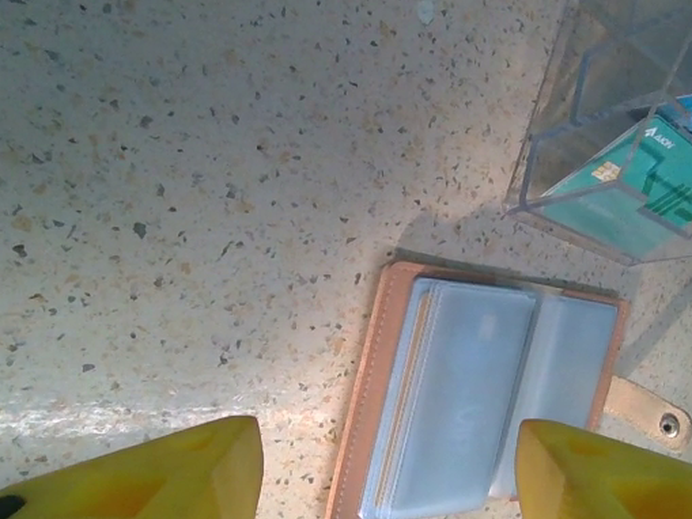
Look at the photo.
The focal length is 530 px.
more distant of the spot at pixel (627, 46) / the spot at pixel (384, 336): spot at pixel (627, 46)
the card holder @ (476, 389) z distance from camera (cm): 21
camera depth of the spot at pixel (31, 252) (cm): 14
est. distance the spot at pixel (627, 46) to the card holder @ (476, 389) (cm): 17
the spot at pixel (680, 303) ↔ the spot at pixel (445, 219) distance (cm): 20
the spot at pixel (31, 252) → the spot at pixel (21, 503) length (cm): 9
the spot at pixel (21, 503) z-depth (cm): 7
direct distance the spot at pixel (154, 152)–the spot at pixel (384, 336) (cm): 10
